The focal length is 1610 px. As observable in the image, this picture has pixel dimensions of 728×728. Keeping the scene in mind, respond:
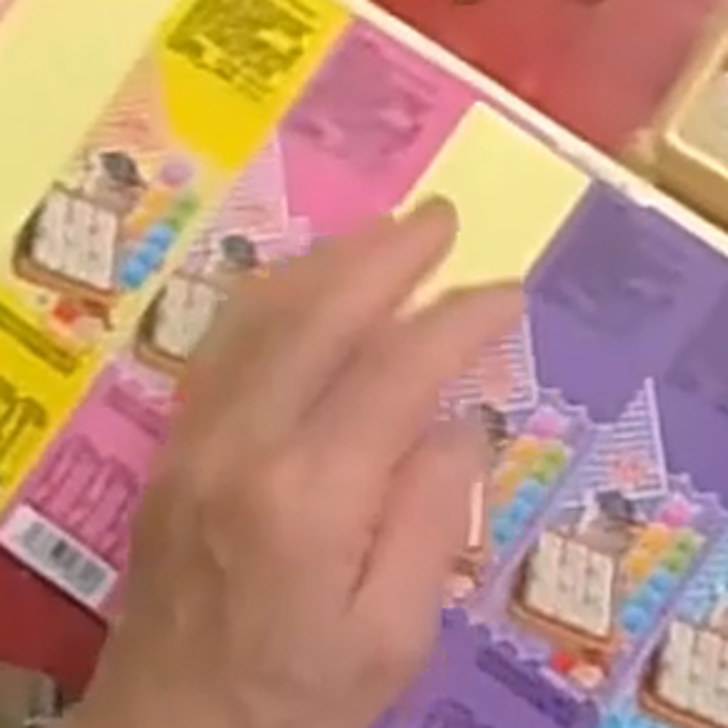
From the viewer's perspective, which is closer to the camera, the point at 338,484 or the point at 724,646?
the point at 338,484

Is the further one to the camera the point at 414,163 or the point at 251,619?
the point at 414,163

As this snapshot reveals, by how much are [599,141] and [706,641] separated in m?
0.14

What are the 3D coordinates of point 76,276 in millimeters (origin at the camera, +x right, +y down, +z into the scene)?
(-78, -24, 439)

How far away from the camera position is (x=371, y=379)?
1.116ft

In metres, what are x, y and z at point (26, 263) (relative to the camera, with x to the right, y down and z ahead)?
(-0.092, -0.027, 0.439)

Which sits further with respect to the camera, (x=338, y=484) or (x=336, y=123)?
(x=336, y=123)

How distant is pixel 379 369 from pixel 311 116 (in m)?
0.12

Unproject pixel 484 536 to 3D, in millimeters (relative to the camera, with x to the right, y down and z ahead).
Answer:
(32, 45, 421)

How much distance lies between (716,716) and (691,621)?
2.5 centimetres

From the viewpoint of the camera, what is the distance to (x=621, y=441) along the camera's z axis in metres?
0.42

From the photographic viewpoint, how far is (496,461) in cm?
42.3

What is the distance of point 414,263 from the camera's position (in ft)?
1.24

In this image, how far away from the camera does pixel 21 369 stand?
436 millimetres

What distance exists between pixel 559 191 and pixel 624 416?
6.2 centimetres

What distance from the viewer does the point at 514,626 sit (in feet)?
1.36

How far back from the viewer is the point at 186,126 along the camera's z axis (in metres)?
0.44

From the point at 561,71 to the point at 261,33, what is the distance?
0.08 metres

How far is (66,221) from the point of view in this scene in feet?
1.45

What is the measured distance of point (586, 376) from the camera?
42.5 centimetres

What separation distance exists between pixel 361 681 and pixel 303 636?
1.8 cm
